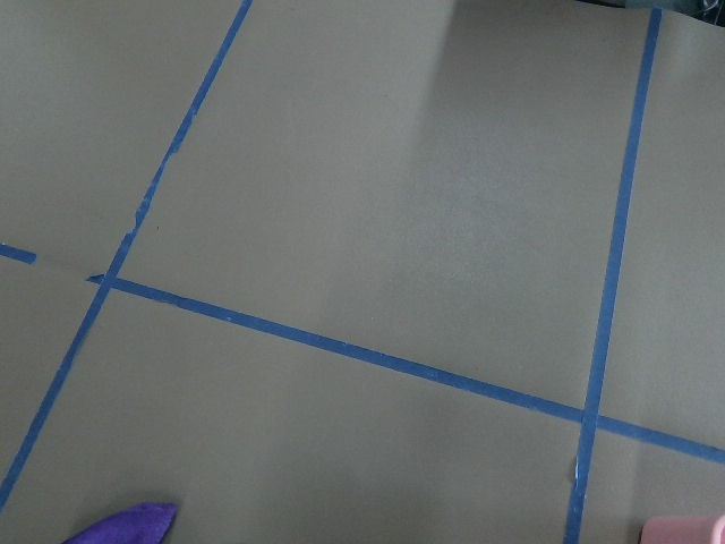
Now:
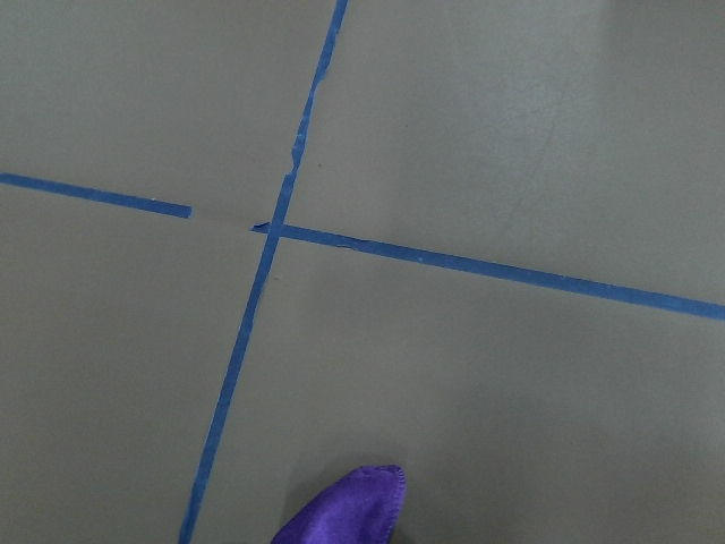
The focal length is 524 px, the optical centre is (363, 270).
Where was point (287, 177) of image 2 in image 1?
[127, 235]
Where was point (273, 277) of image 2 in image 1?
[98, 323]
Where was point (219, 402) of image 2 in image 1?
[27, 435]
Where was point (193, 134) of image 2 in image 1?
[51, 189]
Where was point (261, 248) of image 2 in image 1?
[91, 297]
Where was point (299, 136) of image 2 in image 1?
[145, 200]
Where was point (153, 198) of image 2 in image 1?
[4, 243]
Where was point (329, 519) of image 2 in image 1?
out of view
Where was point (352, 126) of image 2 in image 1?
[192, 196]
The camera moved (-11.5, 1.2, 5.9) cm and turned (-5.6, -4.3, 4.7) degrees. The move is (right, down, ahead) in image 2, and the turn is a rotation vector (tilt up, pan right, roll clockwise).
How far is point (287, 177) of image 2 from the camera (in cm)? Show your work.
Match in image 1: (127, 235)
Lens distortion: small
Without the rotation = (127, 235) rotated by (5.6, 4.3, -4.7) degrees = (167, 203)
Shift in x = 167 - 287 = -120 px
Pixels from centre = 167 - 363 = -196 px
Depth = (focal length · move right - pixels from centre · move ahead) / shift = (524 · (-11.5) - (-196) · 5.9) / (-120) = (-6026 - (-1156.4)) / (-120) = -4869.6 / (-120) = 40.6 cm
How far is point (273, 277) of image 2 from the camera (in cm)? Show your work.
Match in image 1: (98, 323)
Lens distortion: small
Without the rotation = (98, 323) rotated by (5.6, 4.3, -4.7) degrees = (150, 290)
Shift in x = 150 - 273 = -123 px
Pixels from centre = 150 - 363 = -213 px
Depth = (focal length · move right - pixels from centre · move ahead) / shift = (524 · (-11.5) - (-213) · 5.9) / (-123) = (-6026 - (-1256.7)) / (-123) = -4769.3 / (-123) = 38.8 cm
